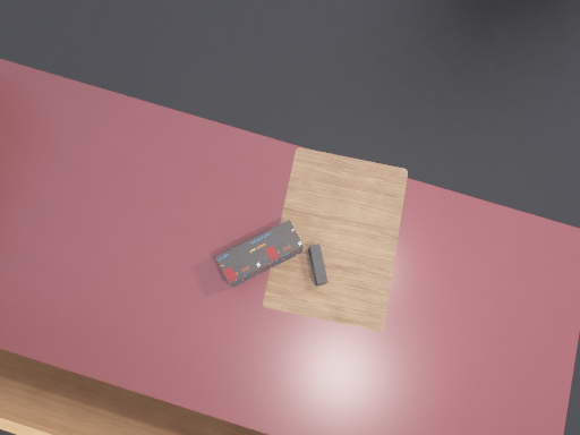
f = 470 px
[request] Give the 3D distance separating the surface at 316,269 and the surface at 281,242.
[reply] 11cm
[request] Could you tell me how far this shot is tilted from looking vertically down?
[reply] 13°
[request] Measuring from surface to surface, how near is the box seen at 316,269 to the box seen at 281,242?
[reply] 2cm
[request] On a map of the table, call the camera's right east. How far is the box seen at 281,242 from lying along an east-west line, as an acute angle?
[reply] 27°
